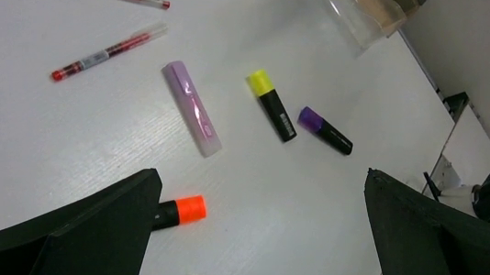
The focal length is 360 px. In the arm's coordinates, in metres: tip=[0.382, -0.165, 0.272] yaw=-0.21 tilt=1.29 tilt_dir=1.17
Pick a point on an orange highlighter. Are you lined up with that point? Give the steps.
Orange highlighter: at (184, 211)
Spot straight below the gripper: (126, 231)
Error right in the image ≈ 0.054 m
Error up in the image ≈ 0.022 m
Image right, in the arm's axes = (cos(yaw), sin(yaw)) = (cos(-0.21), sin(-0.21)) = (0.978, -0.208)
Image up, in the arm's axes = (-sin(yaw), cos(yaw)) = (0.208, 0.978)
Move = error right · image right + error up · image up = 0.054 · (0.978, -0.208) + 0.022 · (0.208, 0.978) = (0.057, 0.010) m
Target = tip + move = (0.382, -0.165) + (0.057, 0.010) = (0.439, -0.155) m
Length of the move = √(0.057² + 0.010²) = 0.058 m
Lined up (within 0.02 m)? 0.058 ≥ 0.02, so no
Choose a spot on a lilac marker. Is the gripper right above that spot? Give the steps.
Lilac marker: at (192, 109)
Spot straight below the gripper: (126, 231)
Error right in the image ≈ 0.054 m
Error up in the image ≈ 0.140 m
Image right, in the arm's axes = (cos(yaw), sin(yaw)) = (cos(-0.21), sin(-0.21)) = (0.978, -0.208)
Image up, in the arm's axes = (-sin(yaw), cos(yaw)) = (0.208, 0.978)
Move = error right · image right + error up · image up = 0.054 · (0.978, -0.208) + 0.140 · (0.208, 0.978) = (0.082, 0.126) m
Target = tip + move = (0.382, -0.165) + (0.082, 0.126) = (0.464, -0.039) m
Length of the move = √(0.082² + 0.126²) = 0.150 m
Lined up (within 0.02 m)? 0.150 ≥ 0.02, so no
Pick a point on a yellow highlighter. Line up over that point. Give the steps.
Yellow highlighter: at (272, 104)
Spot straight below the gripper: (126, 231)
Error right in the image ≈ 0.165 m
Error up in the image ≈ 0.172 m
Image right, in the arm's axes = (cos(yaw), sin(yaw)) = (cos(-0.21), sin(-0.21)) = (0.978, -0.208)
Image up, in the arm's axes = (-sin(yaw), cos(yaw)) = (0.208, 0.978)
Move = error right · image right + error up · image up = 0.165 · (0.978, -0.208) + 0.172 · (0.208, 0.978) = (0.197, 0.134) m
Target = tip + move = (0.382, -0.165) + (0.197, 0.134) = (0.579, -0.031) m
Length of the move = √(0.197² + 0.134²) = 0.238 m
Lined up before moving (within 0.02 m)? 0.238 ≥ 0.02, so no
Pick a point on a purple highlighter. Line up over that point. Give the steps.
Purple highlighter: at (325, 130)
Spot straight below the gripper: (126, 231)
Error right in the image ≈ 0.259 m
Error up in the image ≈ 0.154 m
Image right, in the arm's axes = (cos(yaw), sin(yaw)) = (cos(-0.21), sin(-0.21)) = (0.978, -0.208)
Image up, in the arm's axes = (-sin(yaw), cos(yaw)) = (0.208, 0.978)
Move = error right · image right + error up · image up = 0.259 · (0.978, -0.208) + 0.154 · (0.208, 0.978) = (0.285, 0.097) m
Target = tip + move = (0.382, -0.165) + (0.285, 0.097) = (0.667, -0.068) m
Length of the move = √(0.285² + 0.097²) = 0.301 m
Lined up before moving (within 0.02 m)? 0.301 ≥ 0.02, so no
